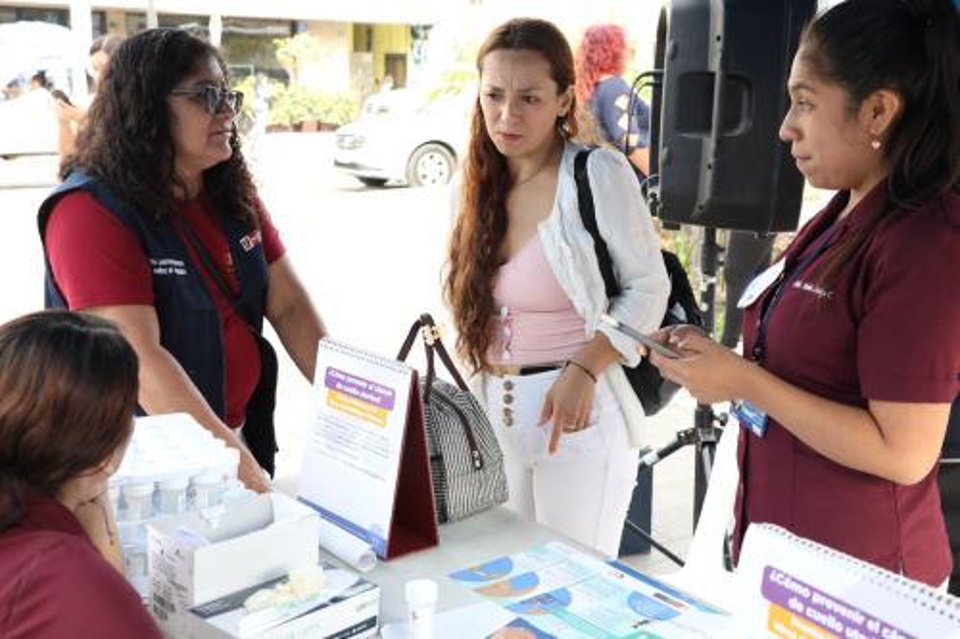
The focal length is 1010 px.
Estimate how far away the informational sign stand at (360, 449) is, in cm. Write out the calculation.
Edges: (355, 347), (382, 559)
Physical span ≈ 33.1 cm
Span in pixels = √((382 − 355)² + (559 − 347)²) = 214 px
Distance = focal length × physical span / span in pixels = 1010 × 33.1 / 214 = 156.2 cm
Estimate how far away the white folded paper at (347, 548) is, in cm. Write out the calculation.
Edges: (318, 530), (376, 564)
Physical span ≈ 10.1 cm
Span in pixels = √((376 − 318)² + (564 − 530)²) = 67 px
Distance = focal length × physical span / span in pixels = 1010 × 10.1 / 67 = 152.3 cm
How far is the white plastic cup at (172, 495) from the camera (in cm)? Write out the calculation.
Edges: (174, 477), (174, 514)
Physical span ≈ 5.1 cm
Span in pixels = 514 − 477 = 37 px
Distance = focal length × physical span / span in pixels = 1010 × 5.1 / 37 = 139.2 cm
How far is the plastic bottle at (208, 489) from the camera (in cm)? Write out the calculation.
Edges: (208, 470), (208, 507)
Physical span ≈ 5.1 cm
Span in pixels = 507 − 470 = 37 px
Distance = focal length × physical span / span in pixels = 1010 × 5.1 / 37 = 139.2 cm
